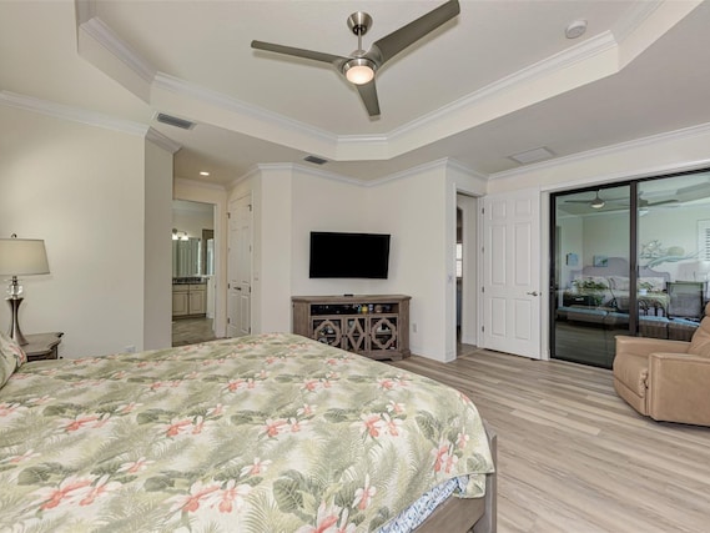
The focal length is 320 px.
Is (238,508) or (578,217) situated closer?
(238,508)

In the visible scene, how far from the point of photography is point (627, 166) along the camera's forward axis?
143 inches

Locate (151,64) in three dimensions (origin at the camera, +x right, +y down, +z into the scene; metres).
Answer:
(-1.67, -1.67, 2.68)

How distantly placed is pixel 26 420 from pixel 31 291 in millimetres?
2399

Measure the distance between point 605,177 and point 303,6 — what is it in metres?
3.71

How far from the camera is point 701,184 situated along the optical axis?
3.30 meters

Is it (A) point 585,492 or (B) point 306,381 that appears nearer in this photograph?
(B) point 306,381

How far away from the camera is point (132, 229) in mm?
3213

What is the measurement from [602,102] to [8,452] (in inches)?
157

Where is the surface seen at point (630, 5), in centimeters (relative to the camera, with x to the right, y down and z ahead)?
(175, -165, 203)

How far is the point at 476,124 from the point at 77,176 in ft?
12.2

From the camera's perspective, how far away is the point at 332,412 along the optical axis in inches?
45.3

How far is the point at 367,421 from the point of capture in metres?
1.11

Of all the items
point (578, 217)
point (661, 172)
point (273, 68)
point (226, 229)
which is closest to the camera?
point (273, 68)

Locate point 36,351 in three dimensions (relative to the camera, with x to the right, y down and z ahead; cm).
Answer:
(-208, 55, 214)

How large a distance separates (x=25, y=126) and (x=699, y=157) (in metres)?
6.20

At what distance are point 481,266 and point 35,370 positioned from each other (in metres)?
4.82

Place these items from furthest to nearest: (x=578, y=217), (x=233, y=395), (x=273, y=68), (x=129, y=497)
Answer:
(x=578, y=217) → (x=273, y=68) → (x=233, y=395) → (x=129, y=497)

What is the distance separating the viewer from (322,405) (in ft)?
3.96

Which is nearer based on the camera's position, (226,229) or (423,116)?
(423,116)

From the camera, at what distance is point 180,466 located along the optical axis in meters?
0.84

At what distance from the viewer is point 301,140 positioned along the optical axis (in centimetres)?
379

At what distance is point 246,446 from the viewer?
3.09ft
